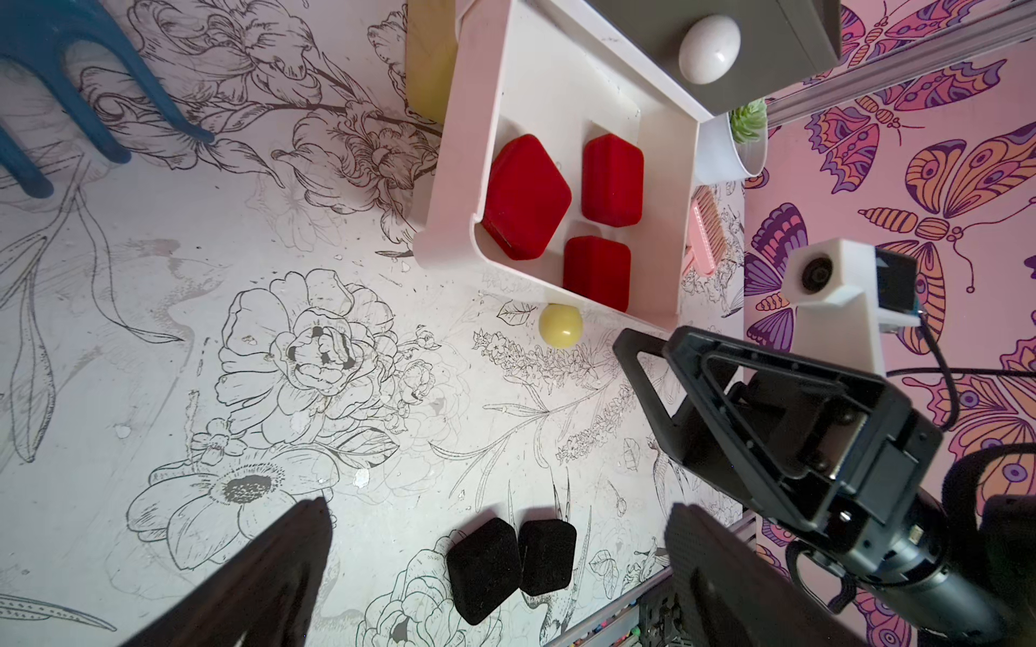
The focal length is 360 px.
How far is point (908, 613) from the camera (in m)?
0.162
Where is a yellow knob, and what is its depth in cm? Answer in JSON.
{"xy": [559, 319], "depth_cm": 22.9}
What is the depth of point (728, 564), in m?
0.074
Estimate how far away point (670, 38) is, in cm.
19.9
